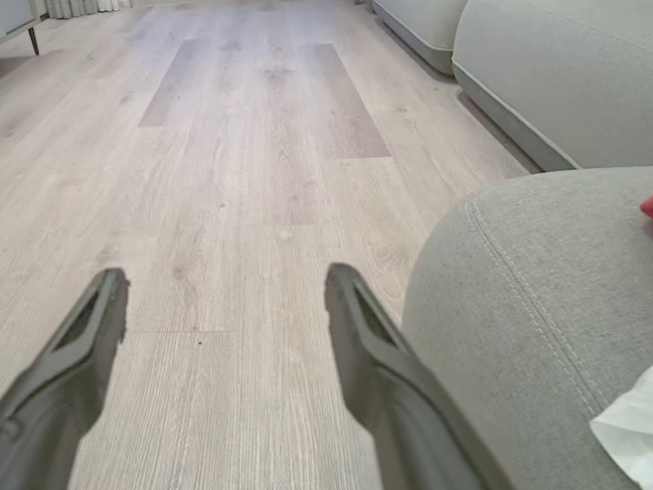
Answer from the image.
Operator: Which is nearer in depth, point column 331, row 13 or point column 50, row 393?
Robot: Point column 50, row 393.
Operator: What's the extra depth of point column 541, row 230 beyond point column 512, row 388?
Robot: About 0.07m.
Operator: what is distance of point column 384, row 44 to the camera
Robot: About 2.30m.
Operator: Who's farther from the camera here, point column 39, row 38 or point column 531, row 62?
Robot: Point column 39, row 38.
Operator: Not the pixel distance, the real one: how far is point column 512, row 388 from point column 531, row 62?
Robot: About 1.04m.
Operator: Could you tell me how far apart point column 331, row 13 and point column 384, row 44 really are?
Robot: About 0.80m.
